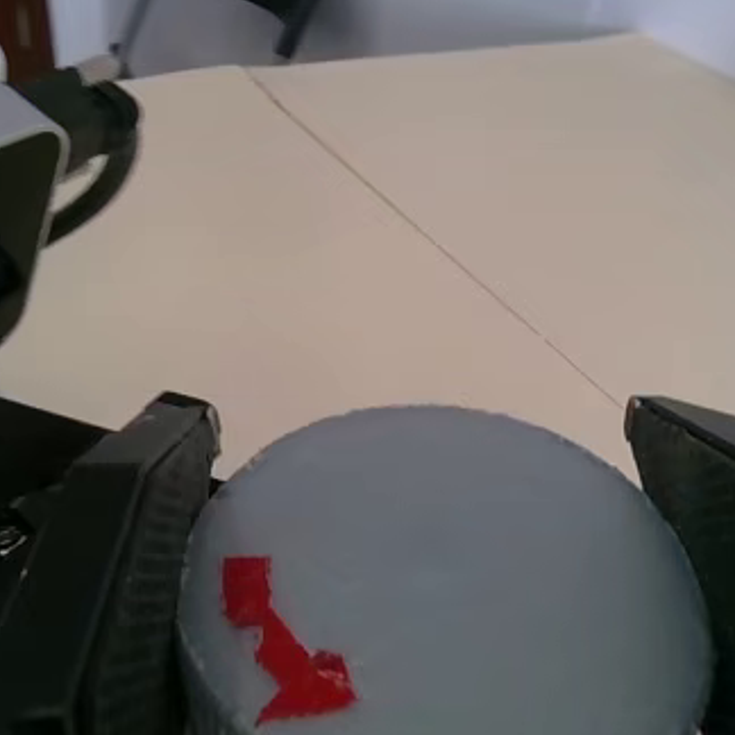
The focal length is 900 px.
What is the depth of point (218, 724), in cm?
7.2
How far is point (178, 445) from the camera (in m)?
0.089
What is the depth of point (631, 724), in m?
0.070
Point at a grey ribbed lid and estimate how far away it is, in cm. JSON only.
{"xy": [507, 600], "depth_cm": 7.8}
